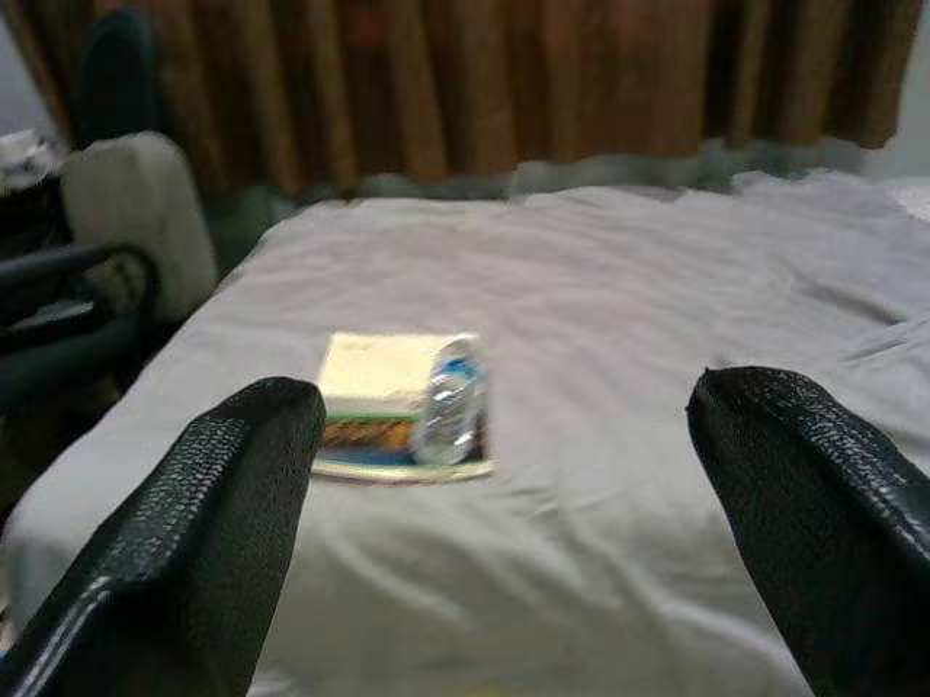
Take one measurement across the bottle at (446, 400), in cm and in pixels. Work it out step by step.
Physical size ≈ 5.7 cm
Endpoints: (424, 397), (479, 406)
Size in pixels = √((479 − 424)² + (406 − 397)²) = 56 px
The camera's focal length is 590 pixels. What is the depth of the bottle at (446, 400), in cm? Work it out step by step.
Distance from the camera = focal length × physical size ÷ size in pixels = 590 × 5.7 ÷ 56 = 60.1 cm
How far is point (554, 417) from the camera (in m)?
0.619
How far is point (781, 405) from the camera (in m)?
0.077
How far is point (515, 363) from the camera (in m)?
0.722
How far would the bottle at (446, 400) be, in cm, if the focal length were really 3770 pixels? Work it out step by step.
Distance from the camera = focal length × physical size ÷ size in pixels = 3770 × 5.7 ÷ 56 = 383.7 cm
